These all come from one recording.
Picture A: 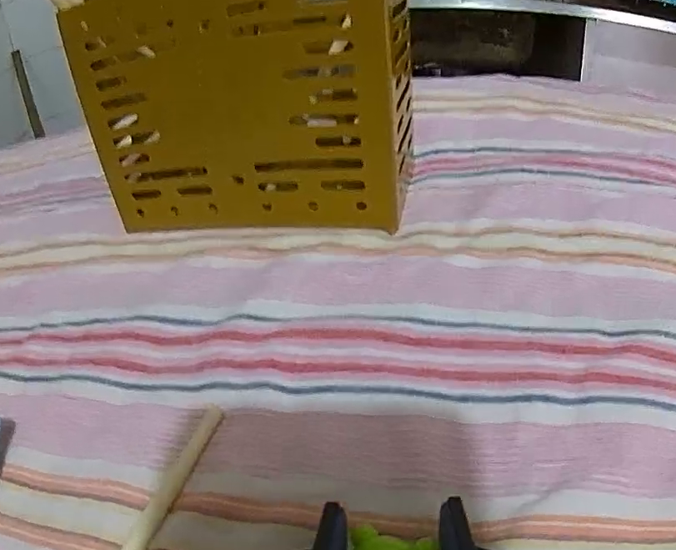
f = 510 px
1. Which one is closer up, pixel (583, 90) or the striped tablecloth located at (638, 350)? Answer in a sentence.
Comparing how far pixel (583, 90) and the striped tablecloth located at (638, 350) are from the camera, the nearer is the striped tablecloth located at (638, 350).
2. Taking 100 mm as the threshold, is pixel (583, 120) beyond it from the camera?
Yes.
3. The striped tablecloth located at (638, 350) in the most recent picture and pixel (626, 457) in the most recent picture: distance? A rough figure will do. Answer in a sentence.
Measured in 3D, the distance from the striped tablecloth located at (638, 350) in the most recent picture to pixel (626, 457) in the most recent picture is 44 mm.
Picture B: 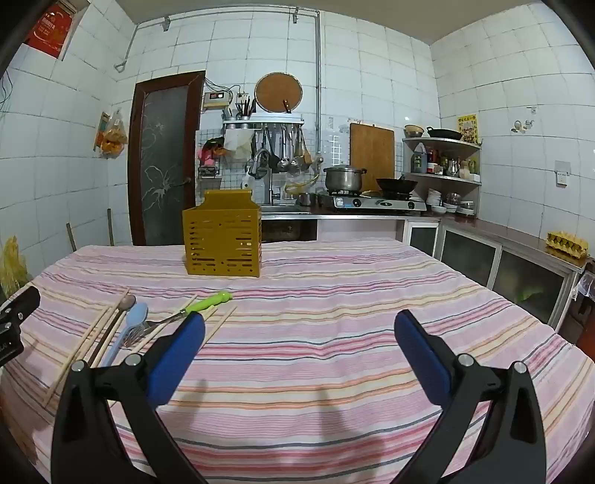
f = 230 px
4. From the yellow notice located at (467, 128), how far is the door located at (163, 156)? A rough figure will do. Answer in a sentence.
The distance from the yellow notice located at (467, 128) to the door located at (163, 156) is 2644 mm.
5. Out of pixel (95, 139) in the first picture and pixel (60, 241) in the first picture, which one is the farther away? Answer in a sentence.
Seen from the camera, of pixel (95, 139) in the first picture and pixel (60, 241) in the first picture the further one is pixel (60, 241) in the first picture.
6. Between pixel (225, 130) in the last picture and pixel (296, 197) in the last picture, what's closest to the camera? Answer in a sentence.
Comparing pixel (225, 130) in the last picture with pixel (296, 197) in the last picture, the nearer to the camera is pixel (225, 130) in the last picture.
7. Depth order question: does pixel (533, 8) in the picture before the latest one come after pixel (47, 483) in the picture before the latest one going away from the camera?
Yes.
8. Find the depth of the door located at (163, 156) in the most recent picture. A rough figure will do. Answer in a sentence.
Looking through the camera, the door located at (163, 156) in the most recent picture is about 1489 mm away.
